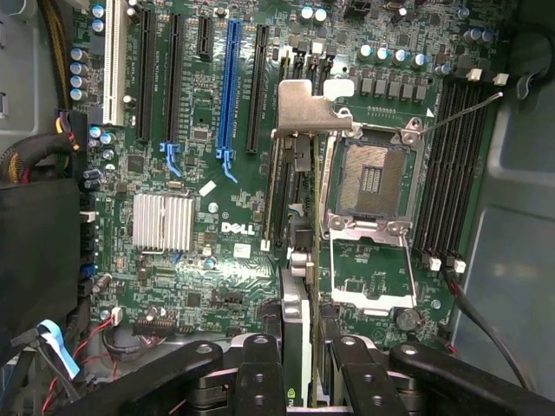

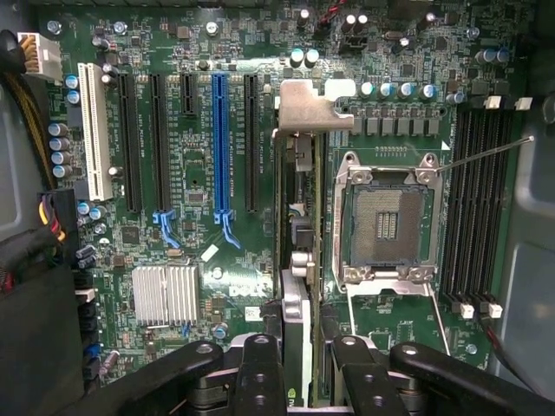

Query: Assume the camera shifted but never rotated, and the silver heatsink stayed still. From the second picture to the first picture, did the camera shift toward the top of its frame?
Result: No.
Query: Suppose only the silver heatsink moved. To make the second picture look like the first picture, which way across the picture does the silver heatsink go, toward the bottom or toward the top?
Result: Toward the top.
